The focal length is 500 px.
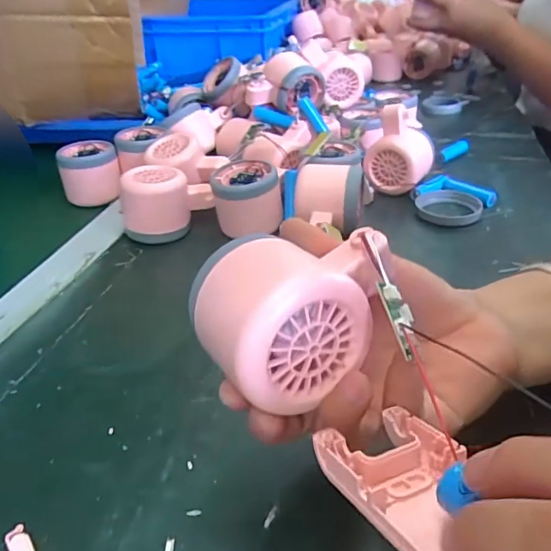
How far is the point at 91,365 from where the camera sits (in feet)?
1.029

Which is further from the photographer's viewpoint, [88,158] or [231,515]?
[88,158]

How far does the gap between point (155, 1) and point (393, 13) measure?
49.1cm

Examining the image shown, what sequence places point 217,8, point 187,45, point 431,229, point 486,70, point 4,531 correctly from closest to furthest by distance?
1. point 4,531
2. point 431,229
3. point 187,45
4. point 486,70
5. point 217,8

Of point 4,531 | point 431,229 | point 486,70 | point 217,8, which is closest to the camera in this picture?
point 4,531

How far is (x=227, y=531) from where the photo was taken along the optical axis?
8.68 inches

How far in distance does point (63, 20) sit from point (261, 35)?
39.0 cm

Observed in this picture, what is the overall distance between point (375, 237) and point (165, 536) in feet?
0.518

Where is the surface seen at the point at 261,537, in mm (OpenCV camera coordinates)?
(-6, 114, 218)

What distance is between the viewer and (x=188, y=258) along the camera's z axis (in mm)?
419

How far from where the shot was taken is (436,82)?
90.4 cm

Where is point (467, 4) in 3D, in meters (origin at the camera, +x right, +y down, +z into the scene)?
(0.289, -0.407, 0.752)

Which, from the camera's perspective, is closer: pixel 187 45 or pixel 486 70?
pixel 187 45

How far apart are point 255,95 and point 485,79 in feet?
2.008

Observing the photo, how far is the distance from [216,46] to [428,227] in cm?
59.5

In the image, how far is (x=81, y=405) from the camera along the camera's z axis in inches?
11.20

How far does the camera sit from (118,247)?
0.433 m

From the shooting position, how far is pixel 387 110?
49.3cm

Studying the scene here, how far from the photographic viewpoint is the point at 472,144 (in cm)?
61.0

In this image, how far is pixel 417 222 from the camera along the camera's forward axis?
18.15 inches

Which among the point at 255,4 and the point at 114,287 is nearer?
the point at 114,287

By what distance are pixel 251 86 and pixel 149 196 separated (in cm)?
19.8

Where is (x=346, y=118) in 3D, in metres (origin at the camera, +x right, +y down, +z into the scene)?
(0.080, -0.179, 0.570)
